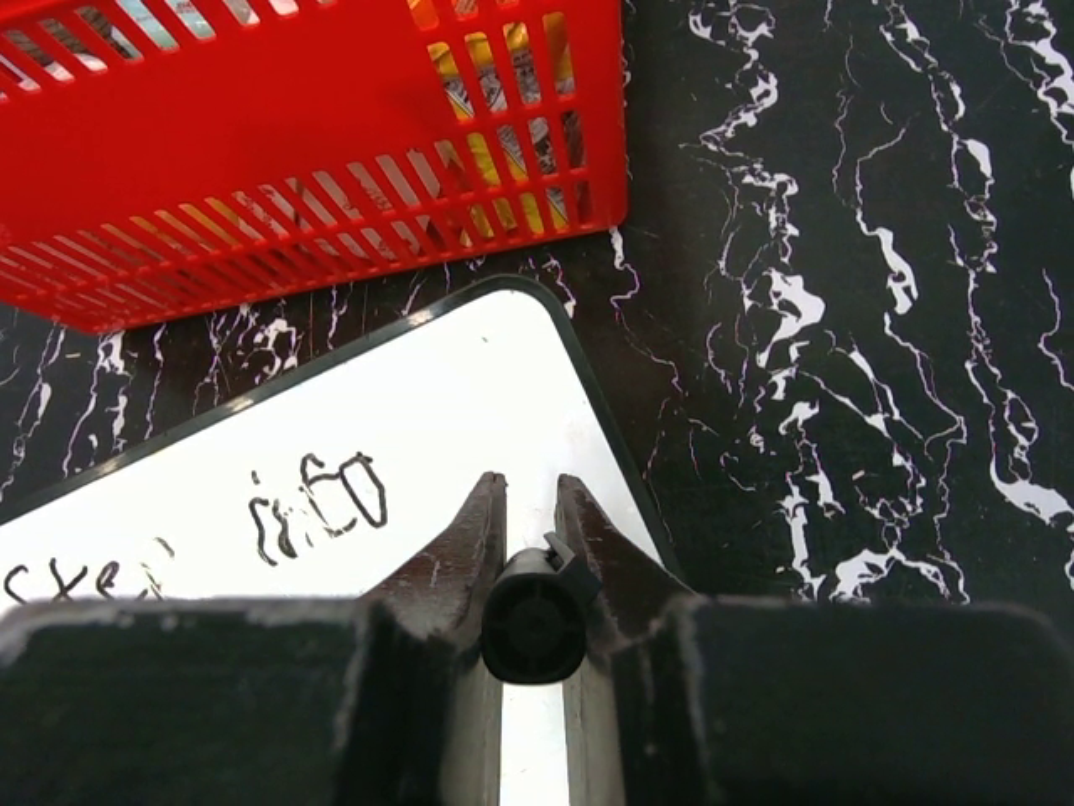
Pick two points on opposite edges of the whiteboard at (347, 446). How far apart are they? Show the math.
Actual span ≈ 19.2 cm
Edges: (72, 480), (606, 416)
Span in pixels = sqrt((606 - 72)^2 + (480 - 416)^2) = 538 px
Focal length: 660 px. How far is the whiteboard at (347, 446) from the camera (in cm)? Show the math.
Depth = focal length * actual span / span in pixels = 660 * 19.2 / 538 = 23.6 cm
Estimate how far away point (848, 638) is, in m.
0.033
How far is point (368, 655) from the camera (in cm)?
4.0
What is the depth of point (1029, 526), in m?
0.281
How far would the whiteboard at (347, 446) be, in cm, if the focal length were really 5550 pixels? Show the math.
Depth = focal length * actual span / span in pixels = 5550 * 19.2 / 538 = 198.1 cm
